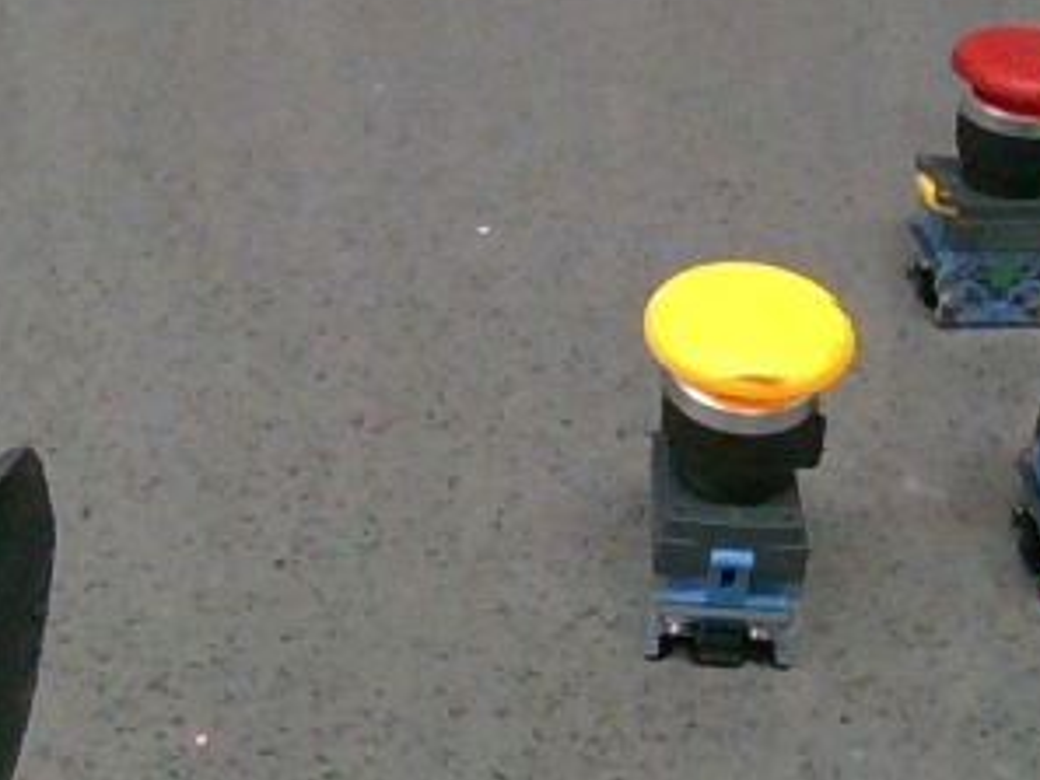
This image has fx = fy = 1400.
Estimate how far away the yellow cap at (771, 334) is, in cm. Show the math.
Physical size: about 3.8 cm
Opposite edges: (646, 334), (852, 334)
Size in pixels = 852 - 646 = 206 px
Distance from the camera = focal length * physical size / size in pixels = 1400 * 3.8 / 206 = 25.8 cm
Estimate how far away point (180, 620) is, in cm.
29.0
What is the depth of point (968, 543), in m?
0.312
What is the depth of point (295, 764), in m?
0.260
